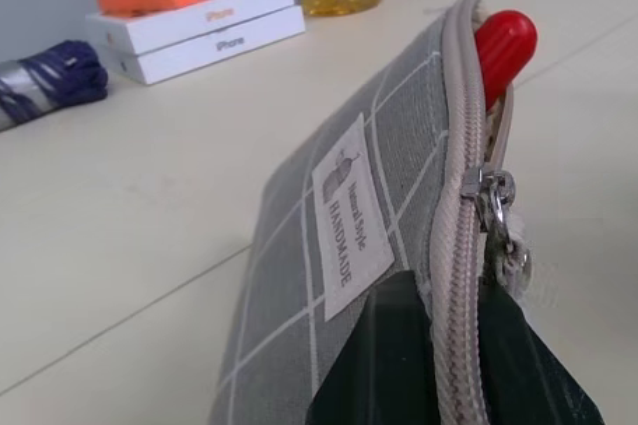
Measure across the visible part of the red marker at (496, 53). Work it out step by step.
Actual size: about 1.3 cm
Edge pixels: (475, 37), (519, 71)
Apparent size = sqrt((519 - 475)^2 + (71 - 37)^2) = 56 px
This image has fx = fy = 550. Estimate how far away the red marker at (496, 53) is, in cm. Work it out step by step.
Depth = focal length * actual size / apparent size = 550 * 1.3 / 56 = 12.8 cm
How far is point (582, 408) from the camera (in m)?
0.065
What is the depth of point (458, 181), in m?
0.094
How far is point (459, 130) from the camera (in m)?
0.105
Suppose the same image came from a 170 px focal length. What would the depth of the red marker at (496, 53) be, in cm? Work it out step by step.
Depth = focal length * actual size / apparent size = 170 * 1.3 / 56 = 3.9 cm
